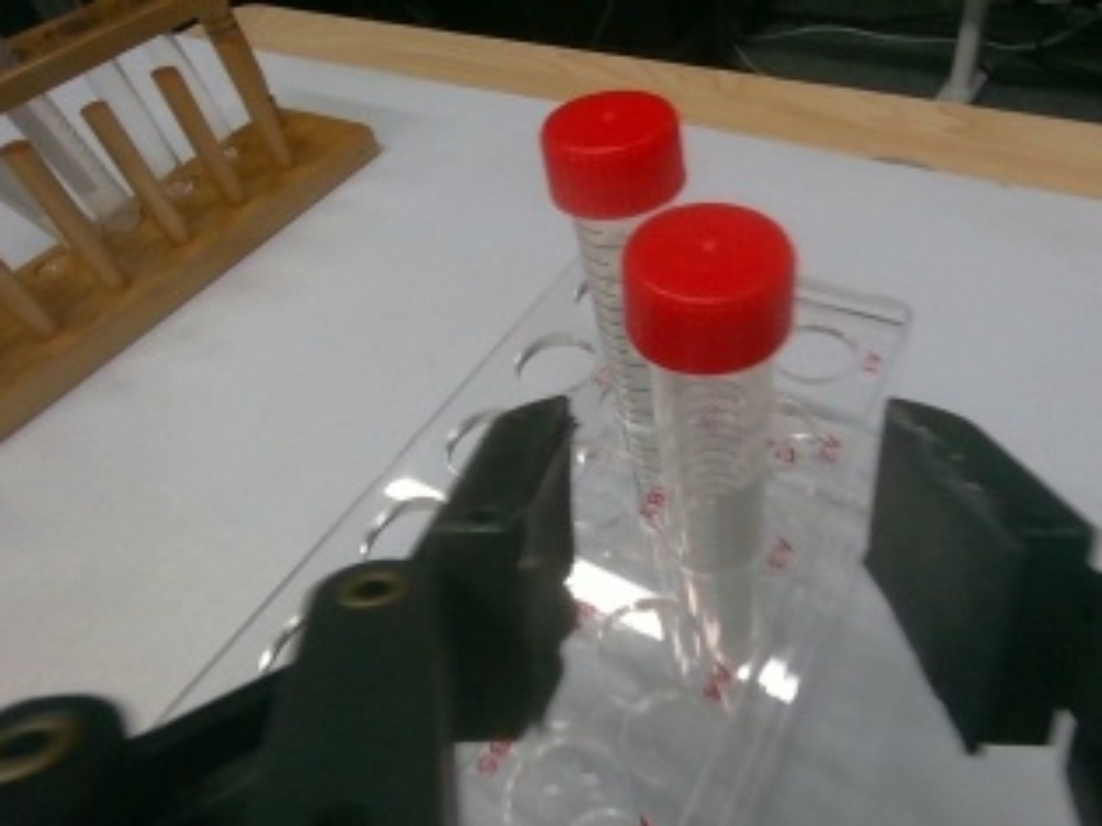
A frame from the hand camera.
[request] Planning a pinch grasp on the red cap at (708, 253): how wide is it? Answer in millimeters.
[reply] 19 millimeters.
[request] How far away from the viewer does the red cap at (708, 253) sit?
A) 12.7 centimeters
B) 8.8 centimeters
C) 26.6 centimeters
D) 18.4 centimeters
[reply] B
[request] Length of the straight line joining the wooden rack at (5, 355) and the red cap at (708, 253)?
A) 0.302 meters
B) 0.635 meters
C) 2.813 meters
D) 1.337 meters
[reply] A
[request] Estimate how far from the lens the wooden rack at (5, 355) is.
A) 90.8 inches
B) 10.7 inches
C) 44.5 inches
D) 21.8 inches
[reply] B
